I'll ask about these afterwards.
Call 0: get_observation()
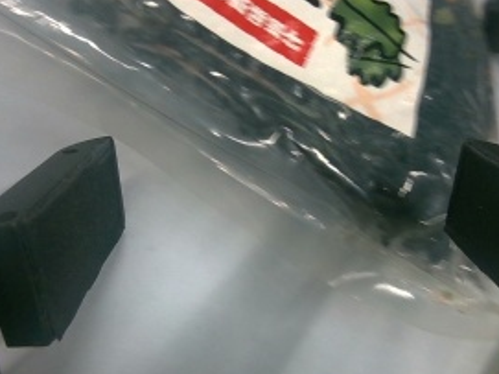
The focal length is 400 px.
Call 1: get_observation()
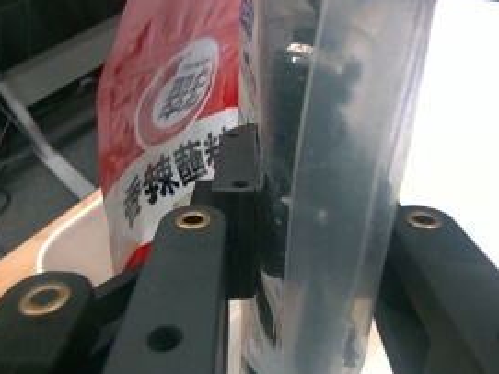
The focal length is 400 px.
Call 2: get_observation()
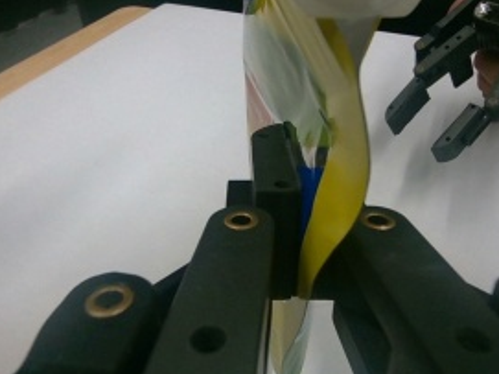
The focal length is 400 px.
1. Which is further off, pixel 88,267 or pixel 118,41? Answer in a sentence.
Between pixel 88,267 and pixel 118,41, the more distant from the lens is pixel 118,41.
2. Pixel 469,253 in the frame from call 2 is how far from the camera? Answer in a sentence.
Along the camera's viewing axis, pixel 469,253 in the frame from call 2 is 260 mm out.
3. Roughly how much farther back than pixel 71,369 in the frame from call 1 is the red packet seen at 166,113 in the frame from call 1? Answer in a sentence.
Compared with pixel 71,369 in the frame from call 1, the red packet seen at 166,113 in the frame from call 1 is farther from the lens by 168 mm.
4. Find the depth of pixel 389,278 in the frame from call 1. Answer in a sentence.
The estimated depth of pixel 389,278 in the frame from call 1 from the camera is 77 mm.
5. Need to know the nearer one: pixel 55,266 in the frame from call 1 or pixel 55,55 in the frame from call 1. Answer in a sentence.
Looking at pixel 55,266 in the frame from call 1 and pixel 55,55 in the frame from call 1, the camera sits closer to pixel 55,266 in the frame from call 1.
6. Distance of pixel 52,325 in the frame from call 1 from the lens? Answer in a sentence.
The camera sees pixel 52,325 in the frame from call 1 at a depth of 56 mm.
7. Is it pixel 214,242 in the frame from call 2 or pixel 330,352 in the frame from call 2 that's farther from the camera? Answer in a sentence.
Between pixel 214,242 in the frame from call 2 and pixel 330,352 in the frame from call 2, the one lying at greater depth is pixel 330,352 in the frame from call 2.
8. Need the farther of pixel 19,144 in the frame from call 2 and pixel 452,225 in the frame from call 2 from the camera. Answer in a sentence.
Seen from the camera, of pixel 19,144 in the frame from call 2 and pixel 452,225 in the frame from call 2 the further one is pixel 19,144 in the frame from call 2.
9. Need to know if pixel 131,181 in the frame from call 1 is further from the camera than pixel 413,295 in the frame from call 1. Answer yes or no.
yes
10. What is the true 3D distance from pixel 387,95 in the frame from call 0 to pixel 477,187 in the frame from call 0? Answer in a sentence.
The distance of pixel 387,95 in the frame from call 0 from pixel 477,187 in the frame from call 0 is about 41 mm.
